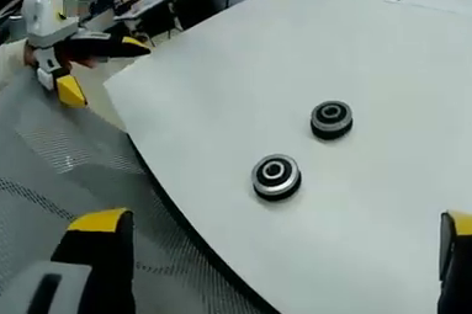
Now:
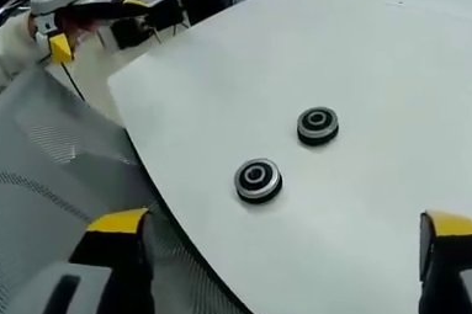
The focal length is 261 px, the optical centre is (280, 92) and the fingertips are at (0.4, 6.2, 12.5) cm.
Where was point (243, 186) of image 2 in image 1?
[261, 183]
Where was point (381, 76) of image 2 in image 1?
[388, 70]
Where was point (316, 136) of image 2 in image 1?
[330, 129]
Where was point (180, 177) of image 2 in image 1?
[191, 179]
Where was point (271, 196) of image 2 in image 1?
[291, 193]
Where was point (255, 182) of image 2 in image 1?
[274, 179]
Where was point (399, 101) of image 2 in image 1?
[409, 94]
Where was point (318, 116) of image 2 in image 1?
[332, 109]
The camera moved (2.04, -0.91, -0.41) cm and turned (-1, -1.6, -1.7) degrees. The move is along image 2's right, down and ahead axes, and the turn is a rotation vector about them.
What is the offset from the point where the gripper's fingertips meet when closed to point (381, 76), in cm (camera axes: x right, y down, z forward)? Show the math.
In image 1: (388, 70)
Lens distortion: too large to triangulate
Depth ≈ 32.7 cm
Right of the camera ≈ 13.4 cm
Down from the camera ≈ -2.1 cm
Offset = (right, down, depth) - fingertips = (13.4, -2.1, 32.7) - (0.4, 6.2, 12.5) = (13.0, -8.3, 20.2) cm
Is that point where the fingertips would close? no
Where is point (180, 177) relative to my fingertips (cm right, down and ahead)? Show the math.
In image 1: (191, 179)
Lens distortion: too large to triangulate
Depth ≈ 26.2 cm
Right of the camera ≈ -11.0 cm
Down from the camera ≈ 9.4 cm
Offset = (right, down, depth) - fingertips = (-11.0, 9.4, 26.2) - (0.4, 6.2, 12.5) = (-11.4, 3.2, 13.7) cm
Is that point where the fingertips would close? no
